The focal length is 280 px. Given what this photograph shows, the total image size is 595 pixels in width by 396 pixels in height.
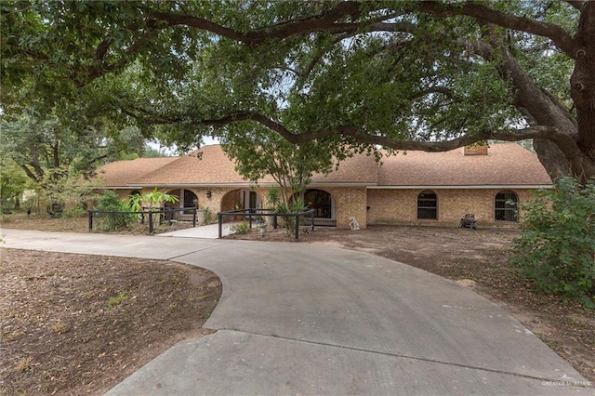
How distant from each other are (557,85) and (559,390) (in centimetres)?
993

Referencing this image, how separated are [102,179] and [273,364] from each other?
2031 cm

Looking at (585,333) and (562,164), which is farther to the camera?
(562,164)

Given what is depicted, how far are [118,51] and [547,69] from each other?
36.4ft

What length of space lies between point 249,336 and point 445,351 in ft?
7.47

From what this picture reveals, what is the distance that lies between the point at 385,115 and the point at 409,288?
4.50 metres

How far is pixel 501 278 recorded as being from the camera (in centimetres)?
597

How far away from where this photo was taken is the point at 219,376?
2713 mm

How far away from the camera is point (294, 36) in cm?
645

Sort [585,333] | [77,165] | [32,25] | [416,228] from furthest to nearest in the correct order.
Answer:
[77,165]
[416,228]
[32,25]
[585,333]

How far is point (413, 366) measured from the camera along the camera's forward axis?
113 inches

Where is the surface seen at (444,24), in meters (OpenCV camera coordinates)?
(3.05, -3.59, 5.86)

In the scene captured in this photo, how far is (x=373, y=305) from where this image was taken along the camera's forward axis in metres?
4.51

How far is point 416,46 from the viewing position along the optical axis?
751 cm

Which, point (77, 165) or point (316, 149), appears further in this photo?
point (77, 165)

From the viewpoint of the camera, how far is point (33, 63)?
4453 millimetres

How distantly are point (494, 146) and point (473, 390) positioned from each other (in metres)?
19.7

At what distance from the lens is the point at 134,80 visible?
8.52 metres

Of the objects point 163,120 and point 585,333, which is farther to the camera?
point 163,120

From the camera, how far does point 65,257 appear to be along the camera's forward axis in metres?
8.15

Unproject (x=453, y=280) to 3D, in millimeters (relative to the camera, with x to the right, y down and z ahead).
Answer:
(3233, 1708, 5875)

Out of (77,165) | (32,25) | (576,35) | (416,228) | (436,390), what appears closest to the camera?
(436,390)

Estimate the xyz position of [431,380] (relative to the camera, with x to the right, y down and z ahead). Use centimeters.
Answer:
(126, 172, 266)
